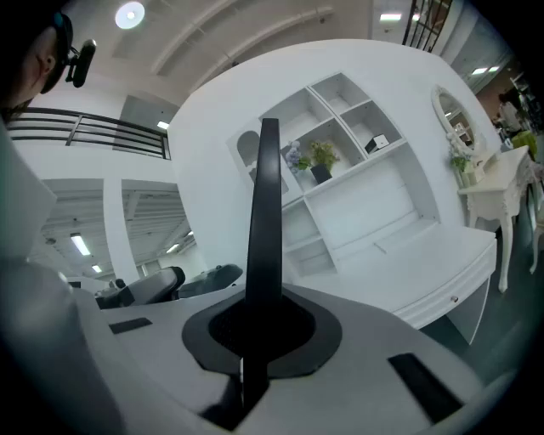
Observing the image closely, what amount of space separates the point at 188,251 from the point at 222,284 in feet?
17.370

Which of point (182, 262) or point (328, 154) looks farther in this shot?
point (182, 262)

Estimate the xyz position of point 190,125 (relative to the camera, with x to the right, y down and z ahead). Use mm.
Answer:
(-1157, -1341, 1448)

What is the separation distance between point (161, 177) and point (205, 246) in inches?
45.55

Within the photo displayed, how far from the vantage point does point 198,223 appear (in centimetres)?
146.0

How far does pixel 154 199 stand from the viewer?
71.90 inches

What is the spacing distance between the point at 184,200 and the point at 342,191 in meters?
1.826

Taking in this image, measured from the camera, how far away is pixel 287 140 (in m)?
0.944

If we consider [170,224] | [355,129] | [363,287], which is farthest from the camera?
[170,224]

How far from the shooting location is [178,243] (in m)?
4.566

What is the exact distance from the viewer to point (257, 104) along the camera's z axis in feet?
3.363

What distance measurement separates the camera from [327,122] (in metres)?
0.628

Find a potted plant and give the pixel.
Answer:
(321,161)

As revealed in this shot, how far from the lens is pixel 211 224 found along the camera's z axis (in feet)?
4.478

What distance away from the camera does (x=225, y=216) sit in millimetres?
1267

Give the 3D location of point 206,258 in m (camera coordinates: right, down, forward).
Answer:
(-0.784, 0.507, 1.451)

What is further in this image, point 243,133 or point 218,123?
point 218,123

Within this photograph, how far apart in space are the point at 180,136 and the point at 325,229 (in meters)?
2.354
